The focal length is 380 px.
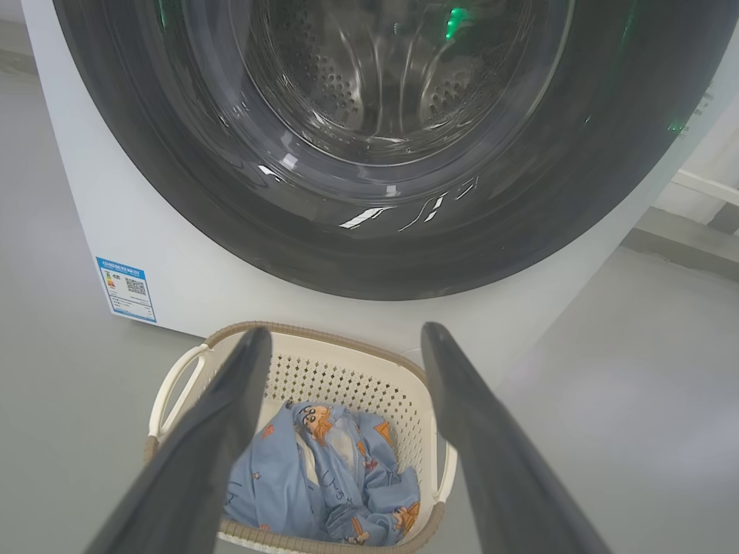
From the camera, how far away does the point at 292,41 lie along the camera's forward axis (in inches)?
13.10

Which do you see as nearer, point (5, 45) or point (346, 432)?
point (346, 432)

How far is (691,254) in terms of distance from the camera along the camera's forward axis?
1146 millimetres

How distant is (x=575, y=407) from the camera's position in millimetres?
660

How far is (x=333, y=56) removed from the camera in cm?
33.7

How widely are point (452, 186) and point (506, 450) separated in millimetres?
312

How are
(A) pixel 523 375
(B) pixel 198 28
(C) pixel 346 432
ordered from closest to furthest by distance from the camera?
(B) pixel 198 28
(C) pixel 346 432
(A) pixel 523 375

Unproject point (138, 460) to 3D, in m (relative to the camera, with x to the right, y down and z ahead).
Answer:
(-0.275, 0.219, 0.445)

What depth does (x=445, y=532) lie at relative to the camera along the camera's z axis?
474mm

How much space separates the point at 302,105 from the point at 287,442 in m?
0.351

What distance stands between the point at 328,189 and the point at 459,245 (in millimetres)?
139

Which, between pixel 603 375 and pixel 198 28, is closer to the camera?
pixel 198 28

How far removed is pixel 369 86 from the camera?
347 millimetres

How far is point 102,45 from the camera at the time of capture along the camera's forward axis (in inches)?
10.84

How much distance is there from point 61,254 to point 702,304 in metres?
1.458

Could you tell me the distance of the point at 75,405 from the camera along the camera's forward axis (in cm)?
47.0

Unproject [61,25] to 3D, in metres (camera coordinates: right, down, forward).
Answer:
(-0.234, -0.192, 0.266)

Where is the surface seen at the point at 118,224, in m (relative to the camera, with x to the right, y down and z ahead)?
(-0.295, -0.062, 0.433)

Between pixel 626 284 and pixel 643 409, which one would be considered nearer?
pixel 643 409

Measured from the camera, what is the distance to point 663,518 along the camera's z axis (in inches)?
21.66

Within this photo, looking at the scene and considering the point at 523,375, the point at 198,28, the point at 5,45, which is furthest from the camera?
the point at 5,45

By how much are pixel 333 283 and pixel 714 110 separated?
35.1cm

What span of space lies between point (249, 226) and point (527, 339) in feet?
1.172
